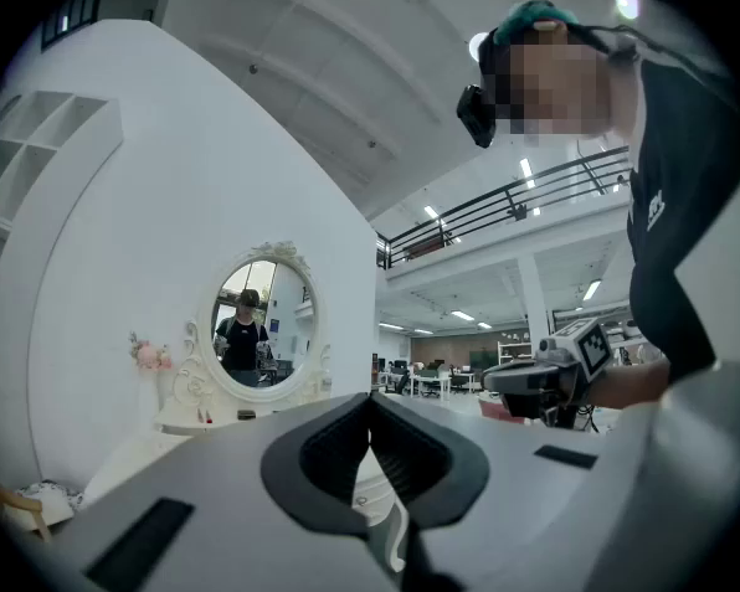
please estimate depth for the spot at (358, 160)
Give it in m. 4.290 meters.
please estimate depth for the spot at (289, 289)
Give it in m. 0.873 meters.
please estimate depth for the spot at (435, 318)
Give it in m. 5.063 meters.
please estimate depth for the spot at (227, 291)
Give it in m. 0.672 meters.
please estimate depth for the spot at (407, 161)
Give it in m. 4.037 meters.
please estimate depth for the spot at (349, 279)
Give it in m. 1.140 meters.
